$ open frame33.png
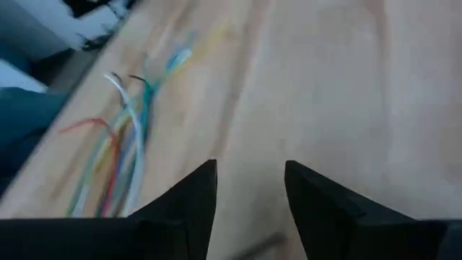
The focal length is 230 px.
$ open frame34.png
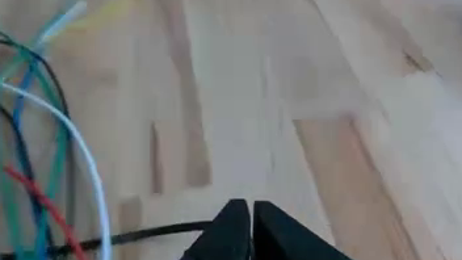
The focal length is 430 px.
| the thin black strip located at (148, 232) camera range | 6.8 inches |
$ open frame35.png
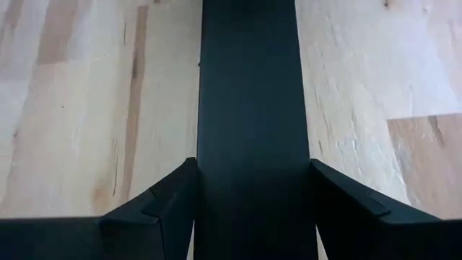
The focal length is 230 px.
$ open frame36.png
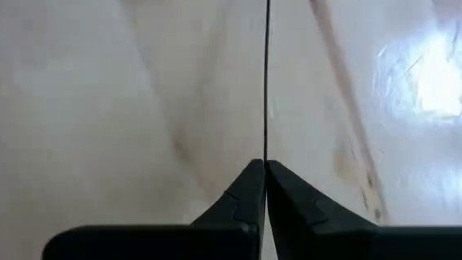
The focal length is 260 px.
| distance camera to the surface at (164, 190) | 4.6 inches |
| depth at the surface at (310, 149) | 5.5 inches |
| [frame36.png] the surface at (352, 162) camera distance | 5.8 inches |
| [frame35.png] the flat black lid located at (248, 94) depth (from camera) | 4.2 inches |
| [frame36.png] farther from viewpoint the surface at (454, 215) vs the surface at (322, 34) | The surface at (454, 215) |
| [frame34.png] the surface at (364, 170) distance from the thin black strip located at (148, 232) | 3.9 inches |
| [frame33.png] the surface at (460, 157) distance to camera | 3.1 inches |
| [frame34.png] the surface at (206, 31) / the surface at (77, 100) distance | 3.6 inches |
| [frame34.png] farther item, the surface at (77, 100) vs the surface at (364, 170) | The surface at (77, 100) |
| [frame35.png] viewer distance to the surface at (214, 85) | 4.3 inches |
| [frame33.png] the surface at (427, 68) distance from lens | 3.8 inches |
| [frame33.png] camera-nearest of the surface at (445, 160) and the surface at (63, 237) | The surface at (63, 237) |
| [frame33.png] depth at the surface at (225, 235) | 4.2 inches |
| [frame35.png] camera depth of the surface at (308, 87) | 6.1 inches |
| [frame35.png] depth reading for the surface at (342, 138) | 5.6 inches |
